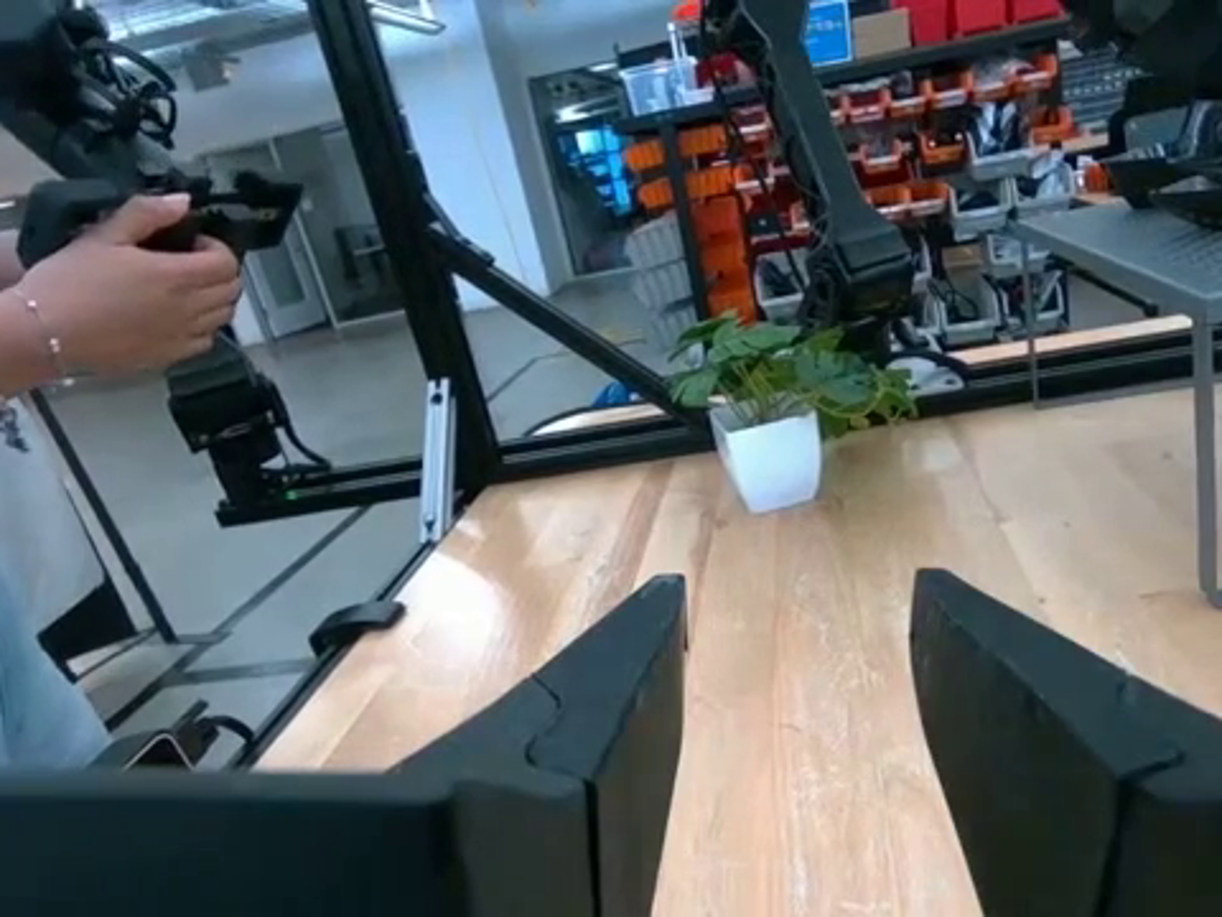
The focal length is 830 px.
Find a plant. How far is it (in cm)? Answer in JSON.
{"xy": [777, 373], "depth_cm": 55.9}
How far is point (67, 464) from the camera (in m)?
2.330
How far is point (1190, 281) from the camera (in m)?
0.367
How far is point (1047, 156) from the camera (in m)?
1.990
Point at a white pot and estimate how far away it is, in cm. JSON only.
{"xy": [772, 449], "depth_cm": 55.7}
